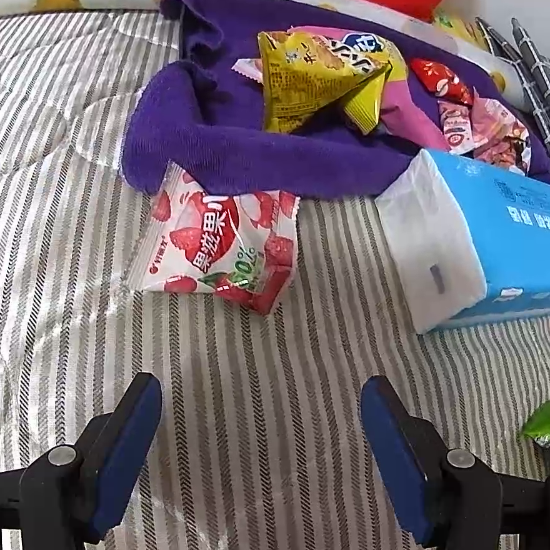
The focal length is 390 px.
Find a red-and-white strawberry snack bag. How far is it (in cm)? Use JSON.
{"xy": [219, 250], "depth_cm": 16.1}
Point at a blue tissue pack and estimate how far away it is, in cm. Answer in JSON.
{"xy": [504, 238], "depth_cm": 16.0}
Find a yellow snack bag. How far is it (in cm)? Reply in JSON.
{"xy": [316, 79], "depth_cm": 18.4}
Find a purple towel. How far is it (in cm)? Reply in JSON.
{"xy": [204, 138], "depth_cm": 16.9}
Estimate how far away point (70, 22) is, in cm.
24.9
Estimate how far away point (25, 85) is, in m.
0.21
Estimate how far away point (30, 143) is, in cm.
18.5
